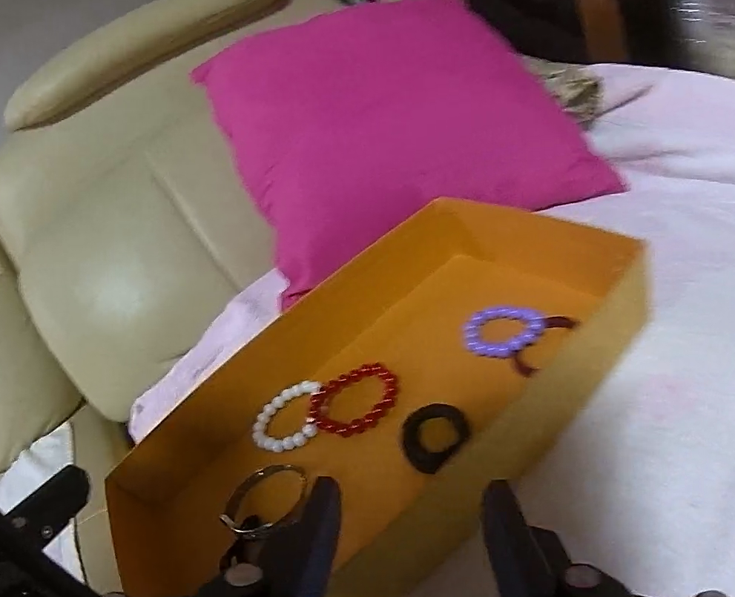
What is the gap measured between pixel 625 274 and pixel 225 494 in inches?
11.81

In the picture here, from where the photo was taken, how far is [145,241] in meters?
0.49

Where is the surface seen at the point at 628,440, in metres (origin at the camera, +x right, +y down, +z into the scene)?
(0.141, 0.073, 0.209)

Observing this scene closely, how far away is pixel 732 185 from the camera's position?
0.38m

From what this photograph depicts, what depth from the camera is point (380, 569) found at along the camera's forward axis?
176mm

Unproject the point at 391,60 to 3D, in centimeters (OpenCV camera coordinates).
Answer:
(2.0, -26.4, 45.3)

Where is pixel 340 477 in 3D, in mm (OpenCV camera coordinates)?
(-18, 110, 267)

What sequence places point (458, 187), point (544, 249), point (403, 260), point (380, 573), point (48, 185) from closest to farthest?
1. point (380, 573)
2. point (544, 249)
3. point (403, 260)
4. point (458, 187)
5. point (48, 185)

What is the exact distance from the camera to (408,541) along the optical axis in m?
0.18

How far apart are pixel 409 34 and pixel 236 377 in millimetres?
420

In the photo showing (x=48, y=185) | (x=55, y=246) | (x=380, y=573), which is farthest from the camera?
(x=48, y=185)

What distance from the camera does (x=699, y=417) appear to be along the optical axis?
0.20 meters

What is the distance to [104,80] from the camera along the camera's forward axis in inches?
21.83

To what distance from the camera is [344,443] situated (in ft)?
0.95

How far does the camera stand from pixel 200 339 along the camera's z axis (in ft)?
1.60

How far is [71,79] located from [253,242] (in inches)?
16.25

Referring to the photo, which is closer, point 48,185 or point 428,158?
point 428,158

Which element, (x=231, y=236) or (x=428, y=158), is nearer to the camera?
(x=428, y=158)

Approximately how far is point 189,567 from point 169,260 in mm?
341

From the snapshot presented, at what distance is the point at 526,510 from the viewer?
0.666ft

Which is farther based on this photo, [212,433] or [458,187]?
[458,187]

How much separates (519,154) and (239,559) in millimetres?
433

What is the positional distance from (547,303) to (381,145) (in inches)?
8.59
